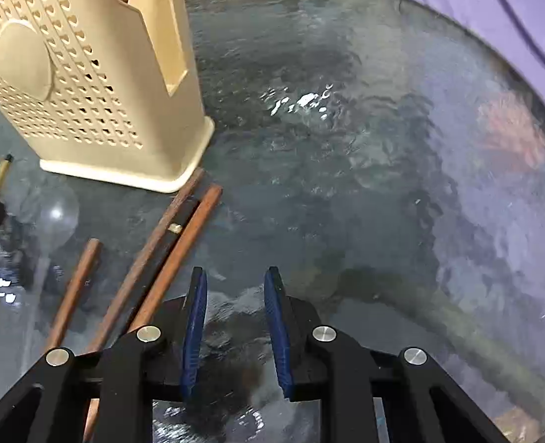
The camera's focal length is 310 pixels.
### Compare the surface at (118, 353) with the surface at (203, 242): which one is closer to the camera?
I'd say the surface at (118, 353).

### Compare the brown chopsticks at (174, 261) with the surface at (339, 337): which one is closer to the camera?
I'd say the surface at (339, 337).

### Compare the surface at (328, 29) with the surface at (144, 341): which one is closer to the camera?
I'd say the surface at (144, 341).

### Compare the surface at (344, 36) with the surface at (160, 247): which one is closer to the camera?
I'd say the surface at (160, 247).

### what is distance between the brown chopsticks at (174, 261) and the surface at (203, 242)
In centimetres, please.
About 1.8 cm apart.

